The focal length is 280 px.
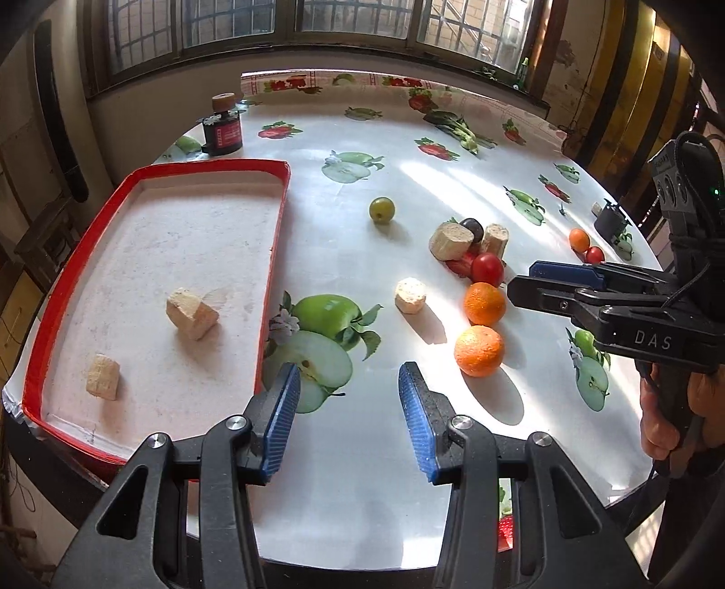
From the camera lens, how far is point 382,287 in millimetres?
225

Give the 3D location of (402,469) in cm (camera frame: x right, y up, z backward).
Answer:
(3.3, -10.4, -14.4)

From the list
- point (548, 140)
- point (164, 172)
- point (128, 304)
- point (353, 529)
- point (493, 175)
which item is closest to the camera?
point (353, 529)

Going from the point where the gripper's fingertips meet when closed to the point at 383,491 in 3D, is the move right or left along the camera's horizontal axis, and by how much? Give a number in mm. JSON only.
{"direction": "right", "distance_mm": 21}

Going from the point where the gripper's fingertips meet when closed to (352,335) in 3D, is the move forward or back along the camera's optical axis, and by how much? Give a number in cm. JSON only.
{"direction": "forward", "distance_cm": 6.6}

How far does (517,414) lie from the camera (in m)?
0.168

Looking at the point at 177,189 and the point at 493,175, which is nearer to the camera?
the point at 177,189

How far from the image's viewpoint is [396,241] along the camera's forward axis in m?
0.259

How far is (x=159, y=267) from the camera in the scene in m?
0.206

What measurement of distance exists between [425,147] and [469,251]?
25.4cm

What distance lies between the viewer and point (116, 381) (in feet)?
0.449

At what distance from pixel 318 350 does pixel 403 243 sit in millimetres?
135

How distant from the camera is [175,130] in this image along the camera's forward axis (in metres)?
1.212

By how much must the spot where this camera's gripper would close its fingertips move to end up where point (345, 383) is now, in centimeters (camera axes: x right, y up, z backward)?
(-0.2, -2.1, -4.5)

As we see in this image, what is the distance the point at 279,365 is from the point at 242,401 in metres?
0.035

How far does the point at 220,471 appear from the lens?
5.6 centimetres

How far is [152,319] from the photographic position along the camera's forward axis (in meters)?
0.178

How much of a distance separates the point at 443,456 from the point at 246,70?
159.5 centimetres

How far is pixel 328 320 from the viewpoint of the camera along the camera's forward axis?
7.96 inches

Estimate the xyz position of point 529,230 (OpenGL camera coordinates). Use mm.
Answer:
(239, 88, -305)

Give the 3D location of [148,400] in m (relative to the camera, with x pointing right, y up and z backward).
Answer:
(-0.135, -0.070, -0.144)

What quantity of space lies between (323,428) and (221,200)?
0.808ft

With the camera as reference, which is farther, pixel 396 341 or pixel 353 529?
pixel 396 341

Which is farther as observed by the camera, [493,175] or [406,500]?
[493,175]

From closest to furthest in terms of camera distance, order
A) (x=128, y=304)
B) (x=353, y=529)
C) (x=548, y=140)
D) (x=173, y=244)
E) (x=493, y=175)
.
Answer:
(x=353, y=529) < (x=128, y=304) < (x=173, y=244) < (x=493, y=175) < (x=548, y=140)

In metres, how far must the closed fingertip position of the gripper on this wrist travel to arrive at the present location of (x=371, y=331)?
0.072

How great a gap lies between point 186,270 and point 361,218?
0.572 feet
